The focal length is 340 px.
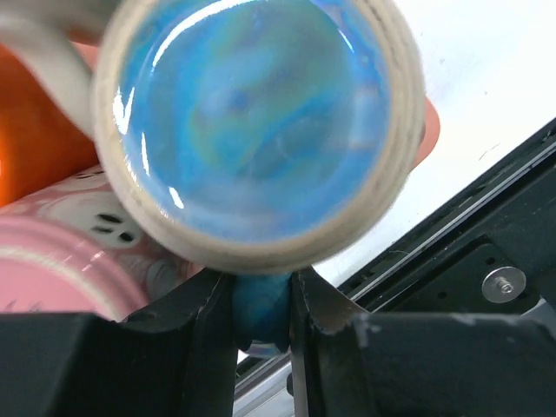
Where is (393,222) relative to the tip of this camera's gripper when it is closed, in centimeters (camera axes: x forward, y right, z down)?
(8.4, 8.6, -1.0)

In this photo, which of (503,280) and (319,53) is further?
(503,280)

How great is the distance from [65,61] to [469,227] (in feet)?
0.798

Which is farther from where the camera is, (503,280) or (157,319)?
(503,280)

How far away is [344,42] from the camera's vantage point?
0.269ft

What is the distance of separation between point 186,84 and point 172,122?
0.033 feet

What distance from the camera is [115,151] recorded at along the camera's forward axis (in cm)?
8.9

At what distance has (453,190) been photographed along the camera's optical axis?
0.224 m

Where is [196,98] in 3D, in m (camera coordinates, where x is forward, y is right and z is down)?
(0.088, -0.020, -0.029)

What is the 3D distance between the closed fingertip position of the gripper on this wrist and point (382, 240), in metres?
0.120

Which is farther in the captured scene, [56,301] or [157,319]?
[56,301]

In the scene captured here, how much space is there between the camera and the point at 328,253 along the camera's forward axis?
9.0 centimetres

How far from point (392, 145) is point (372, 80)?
1.7cm

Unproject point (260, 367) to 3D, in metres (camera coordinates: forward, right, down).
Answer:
(0.294, -0.014, 0.134)

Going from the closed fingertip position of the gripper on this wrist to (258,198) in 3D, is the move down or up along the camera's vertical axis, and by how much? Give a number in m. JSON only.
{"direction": "up", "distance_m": 0.021}

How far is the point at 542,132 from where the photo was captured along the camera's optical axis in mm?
207

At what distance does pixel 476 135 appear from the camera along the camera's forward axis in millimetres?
209

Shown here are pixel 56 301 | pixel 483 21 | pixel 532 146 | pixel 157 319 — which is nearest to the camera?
pixel 157 319

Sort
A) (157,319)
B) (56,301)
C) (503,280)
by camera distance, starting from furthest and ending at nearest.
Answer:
1. (503,280)
2. (56,301)
3. (157,319)

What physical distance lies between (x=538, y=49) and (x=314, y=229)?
19.6 cm

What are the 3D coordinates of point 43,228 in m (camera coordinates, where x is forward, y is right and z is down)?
(0.105, -0.072, 0.005)

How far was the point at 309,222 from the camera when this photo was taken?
0.087m

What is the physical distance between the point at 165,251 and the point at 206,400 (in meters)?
0.065

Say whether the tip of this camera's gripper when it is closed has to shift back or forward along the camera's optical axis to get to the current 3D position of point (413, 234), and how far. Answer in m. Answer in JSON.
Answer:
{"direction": "forward", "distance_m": 0.089}

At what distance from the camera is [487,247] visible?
0.231 meters

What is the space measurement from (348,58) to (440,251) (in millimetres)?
197

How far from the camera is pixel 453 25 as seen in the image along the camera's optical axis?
0.614ft
